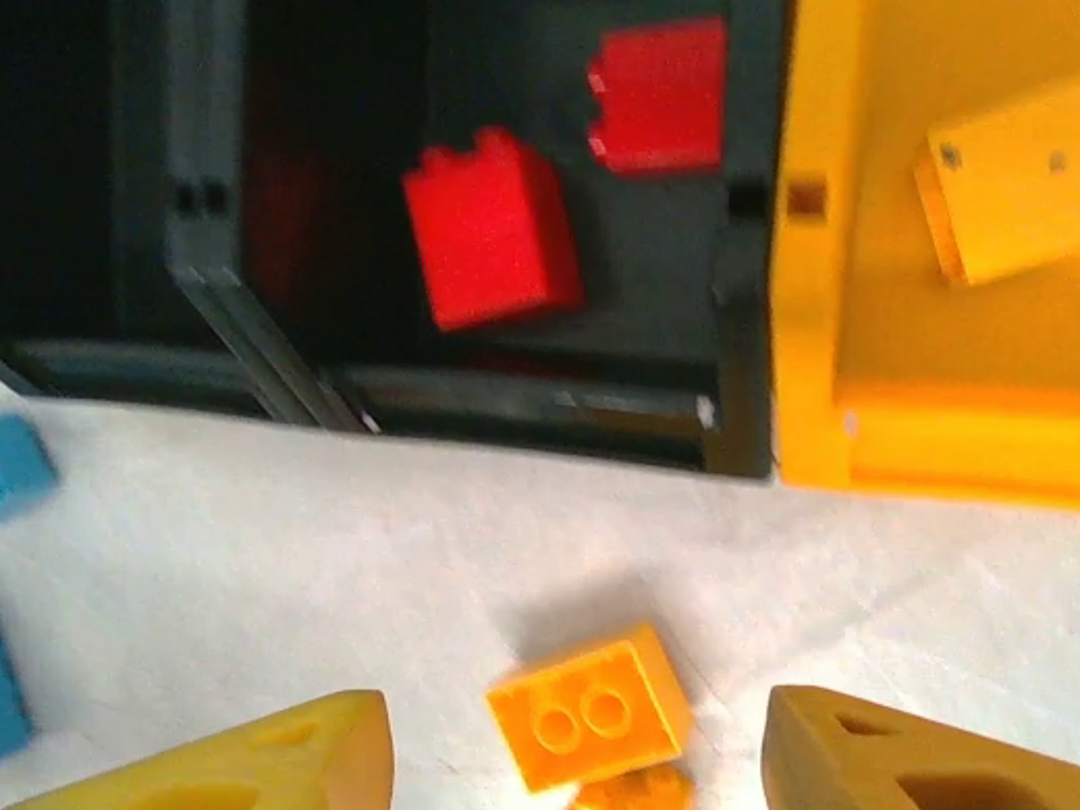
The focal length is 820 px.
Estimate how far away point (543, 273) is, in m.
0.20
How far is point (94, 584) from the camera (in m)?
0.31
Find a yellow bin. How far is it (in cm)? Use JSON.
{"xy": [1072, 381], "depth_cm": 18.9}
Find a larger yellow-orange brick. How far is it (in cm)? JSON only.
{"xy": [597, 713], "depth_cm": 21.9}
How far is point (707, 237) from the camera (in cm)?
21.3
